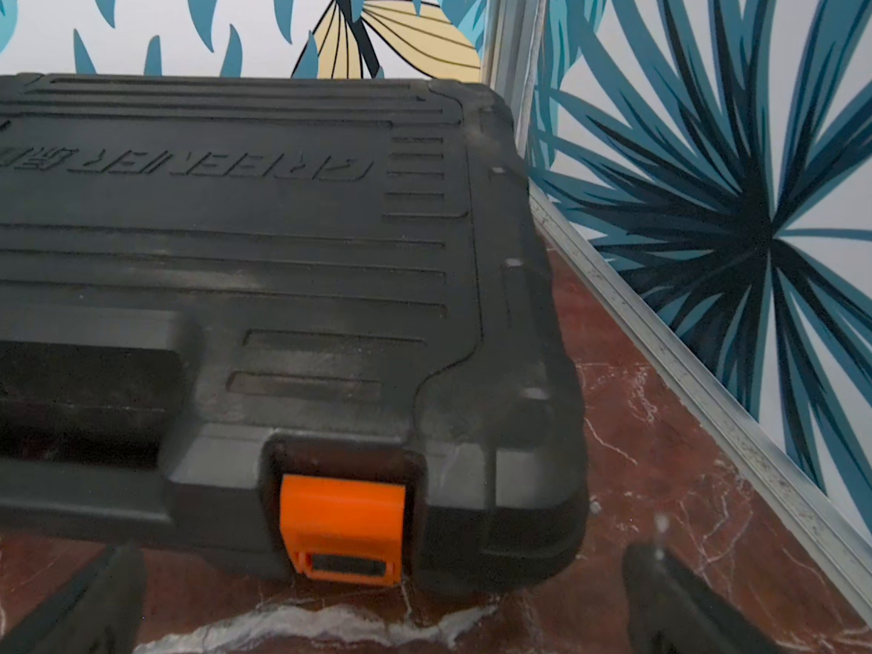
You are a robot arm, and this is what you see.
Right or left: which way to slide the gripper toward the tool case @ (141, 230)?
Left.
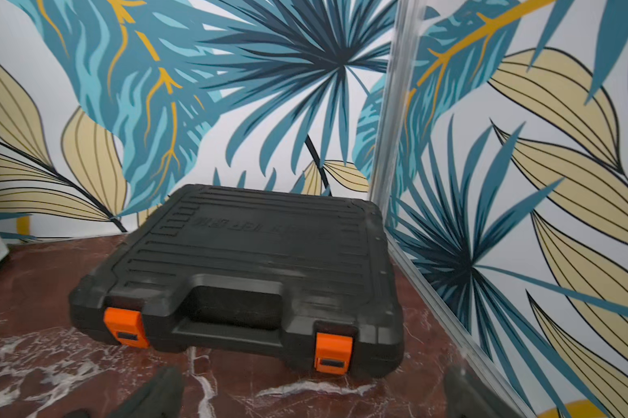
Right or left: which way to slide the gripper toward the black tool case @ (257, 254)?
Left.
